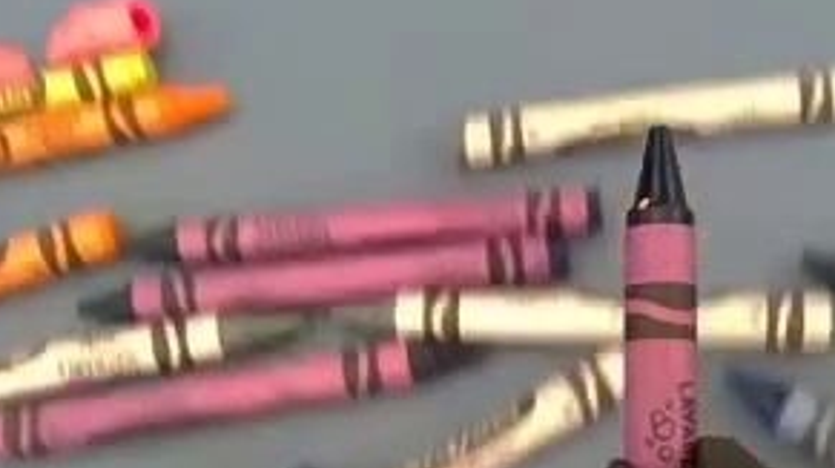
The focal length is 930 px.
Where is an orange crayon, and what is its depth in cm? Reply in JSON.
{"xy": [73, 245], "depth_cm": 17.5}
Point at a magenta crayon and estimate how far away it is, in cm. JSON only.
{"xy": [64, 423], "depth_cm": 16.2}
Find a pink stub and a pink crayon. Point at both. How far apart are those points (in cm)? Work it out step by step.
Pink stub: at (110, 27), depth ≈ 19.1 cm
Pink crayon: at (532, 213), depth ≈ 17.2 cm
Gap across the image ≈ 9.6 cm
Depth gap = 19.1 - 17.2 = 1.9 cm
Straight-line distance = sqrt(gap across the image^2 + depth gap^2) = sqrt(9.6^2 + 1.9^2) = 9.8 cm
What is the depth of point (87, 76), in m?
0.189
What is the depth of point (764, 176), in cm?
18.0
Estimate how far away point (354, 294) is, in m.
0.169
